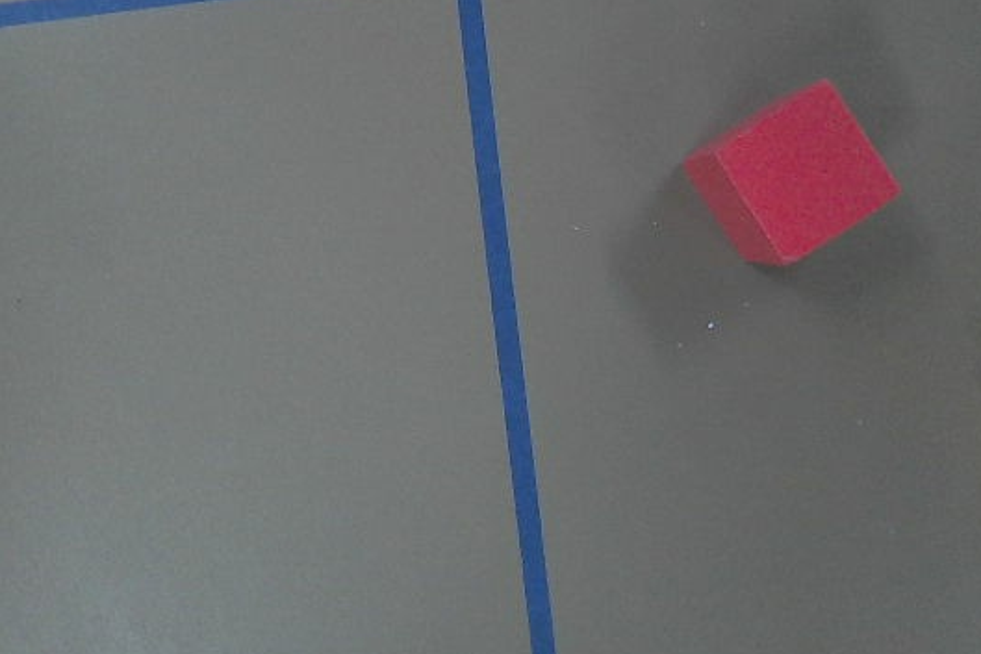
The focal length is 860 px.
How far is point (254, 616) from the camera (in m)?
0.37
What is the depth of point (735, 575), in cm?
36.0
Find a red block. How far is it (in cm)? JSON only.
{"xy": [794, 176], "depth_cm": 30.7}
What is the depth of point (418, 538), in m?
0.36
